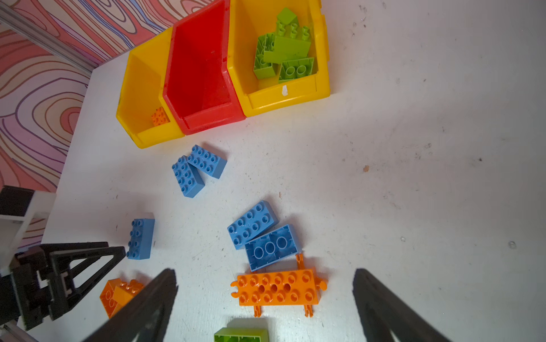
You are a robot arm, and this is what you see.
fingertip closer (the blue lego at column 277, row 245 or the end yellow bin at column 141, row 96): The blue lego.
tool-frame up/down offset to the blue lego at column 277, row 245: 87 millimetres down.
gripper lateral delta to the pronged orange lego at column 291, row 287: 28 millimetres right.
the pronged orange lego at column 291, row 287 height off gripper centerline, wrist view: 117 millimetres down.
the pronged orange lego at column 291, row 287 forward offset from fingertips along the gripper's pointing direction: 74 millimetres.
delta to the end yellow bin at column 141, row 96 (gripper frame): 256 millimetres left; 40 millimetres up; 347 millimetres forward.
